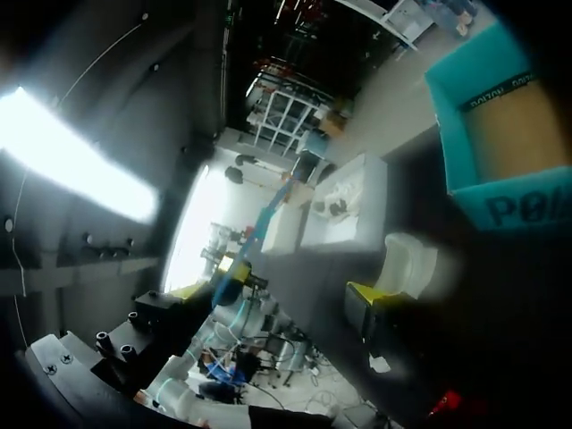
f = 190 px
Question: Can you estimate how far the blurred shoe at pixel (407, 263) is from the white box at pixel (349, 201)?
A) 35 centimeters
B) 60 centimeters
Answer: A) 35 centimeters

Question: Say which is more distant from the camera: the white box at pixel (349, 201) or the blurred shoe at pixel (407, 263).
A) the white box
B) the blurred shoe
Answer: A) the white box

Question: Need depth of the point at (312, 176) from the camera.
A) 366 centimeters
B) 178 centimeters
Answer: B) 178 centimeters

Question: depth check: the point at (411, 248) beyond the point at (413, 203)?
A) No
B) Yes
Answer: A) No

